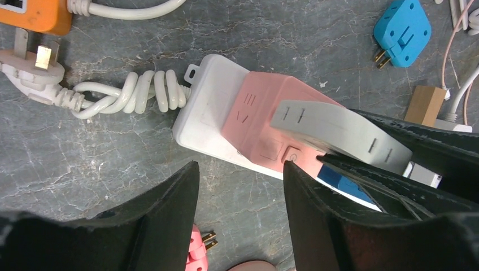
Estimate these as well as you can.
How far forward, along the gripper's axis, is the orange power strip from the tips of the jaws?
It's 6.4 centimeters.
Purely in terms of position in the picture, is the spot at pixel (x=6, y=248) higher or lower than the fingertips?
In the picture, the spot at pixel (x=6, y=248) appears lower than the fingertips.
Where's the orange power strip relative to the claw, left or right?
Left!
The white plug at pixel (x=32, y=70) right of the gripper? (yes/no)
No
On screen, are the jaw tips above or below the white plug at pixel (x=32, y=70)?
The jaw tips appear below the white plug at pixel (x=32, y=70) in the photo.
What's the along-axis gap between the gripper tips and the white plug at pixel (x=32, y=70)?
Close to 4.6 centimeters.
